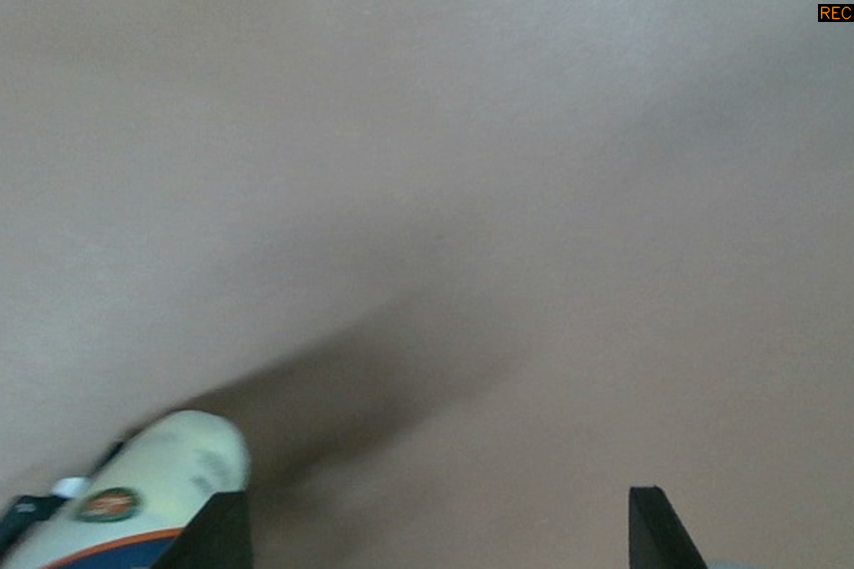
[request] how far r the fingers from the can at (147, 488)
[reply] Approximately 0.224m.
